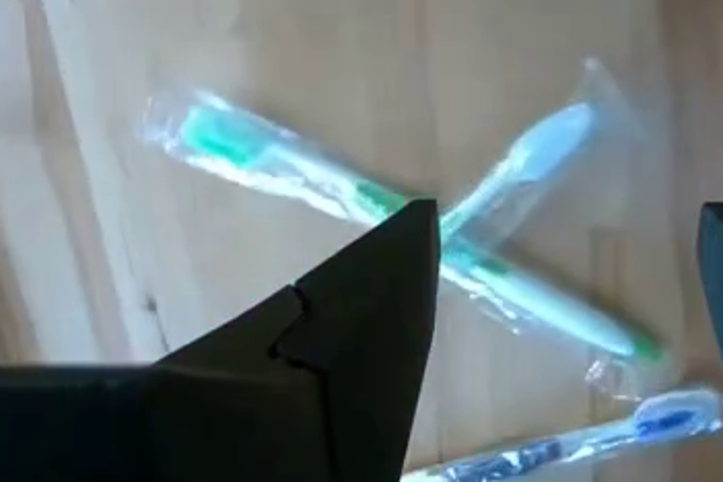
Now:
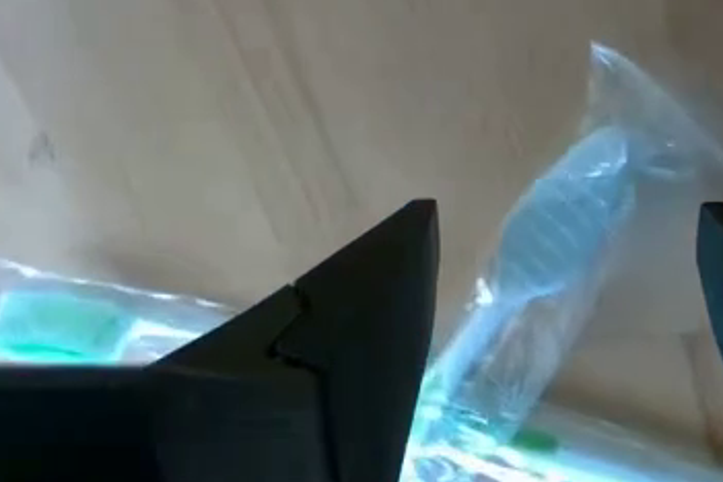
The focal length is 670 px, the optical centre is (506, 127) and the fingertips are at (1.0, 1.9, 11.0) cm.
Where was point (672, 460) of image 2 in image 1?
[567, 298]
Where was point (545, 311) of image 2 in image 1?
[524, 191]
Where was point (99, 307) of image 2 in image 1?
[254, 130]
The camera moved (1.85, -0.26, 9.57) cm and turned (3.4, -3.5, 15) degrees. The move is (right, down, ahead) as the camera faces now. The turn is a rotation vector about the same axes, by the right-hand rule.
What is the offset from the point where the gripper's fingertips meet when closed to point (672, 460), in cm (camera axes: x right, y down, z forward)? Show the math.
Same point in image 1: (567, 298)
Lens distortion: small
Corrected for the turn = (567, 298) rotated by (-3.4, 3.5, -15) degrees = (658, 315)
Shift in y = 315 - 460 = -145 px
Pixels from centre = 315 - 127 = 188 px
Depth = (focal length × move down - pixels from centre × move ahead) / shift = (670 × (-0.26) - 188 × 9.57) / (-145) = (-174.2 - 1799.16) / (-145) = -1973.36 / (-145) = 13.6 cm
Right of the camera = (x - centre x) × depth / focal length = (672 - 506) × 13.6 / 670 = 3.4 cm
Down from the camera = (y - centre y) × depth / focal length = (460 - 127) × 13.6 / 670 = 6.8 cm
Offset = (right, down, depth) - fingertips = (3.4, 6.8, 13.6) - (1.0, 1.9, 11.0) = (2.4, 4.9, 2.6) cm
Between the fingers? no
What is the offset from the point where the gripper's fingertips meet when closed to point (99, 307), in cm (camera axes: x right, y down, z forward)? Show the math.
Same point in image 1: (254, 130)
Lens distortion: small
Corrected for the turn = (254, 130) rotated by (-3.4, 3.5, -15) degrees = (312, 228)
Shift in x = 312 - 99 = 213 px
Pixels from centre = 312 - 506 = -194 px
Depth = (focal length × move right - pixels from centre × move ahead) / shift = (670 × 1.85 - (-194) × 9.57) / 213 = (1239.5 - (-1856.58)) / 213 = 3096.08 / 213 = 14.5 cm
Right of the camera ≈ -8.9 cm
Down from the camera ≈ 4.0 cm
Offset = (right, down, depth) - fingertips = (-8.9, 4.0, 14.5) - (1.0, 1.9, 11.0) = (-9.9, 2.1, 3.5) cm
Between the fingers? no
